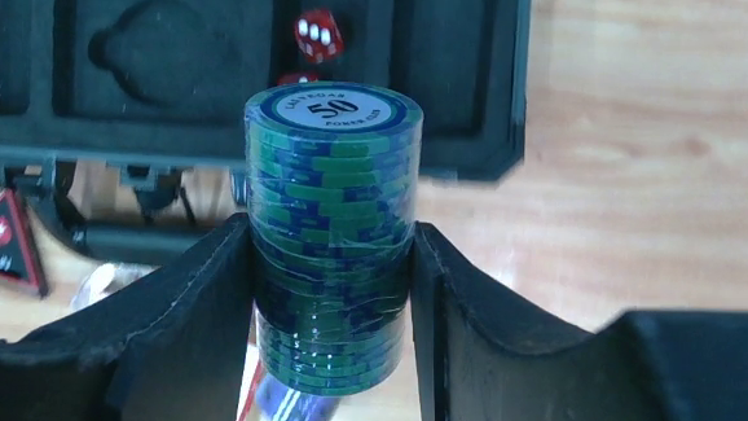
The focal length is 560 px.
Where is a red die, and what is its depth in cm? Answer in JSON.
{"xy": [320, 39], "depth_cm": 24.0}
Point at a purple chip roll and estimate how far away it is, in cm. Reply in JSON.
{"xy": [300, 412], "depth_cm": 26.1}
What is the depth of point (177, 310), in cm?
8.5
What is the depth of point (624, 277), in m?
0.272
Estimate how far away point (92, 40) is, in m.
0.263
